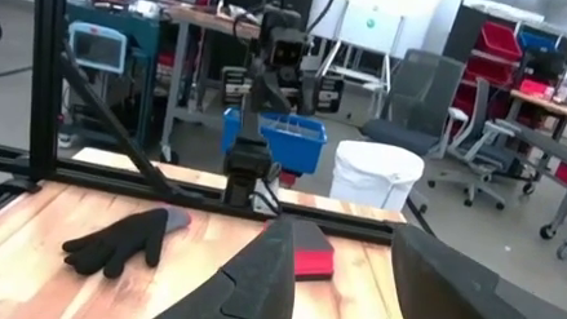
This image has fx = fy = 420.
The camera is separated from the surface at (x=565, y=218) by 10.2 feet.
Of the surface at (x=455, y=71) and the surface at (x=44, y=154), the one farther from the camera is the surface at (x=455, y=71).
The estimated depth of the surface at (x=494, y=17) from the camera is 14.8 feet.
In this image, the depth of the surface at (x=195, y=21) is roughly 7.9 feet.
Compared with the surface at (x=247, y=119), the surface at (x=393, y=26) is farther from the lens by 13.0 feet.
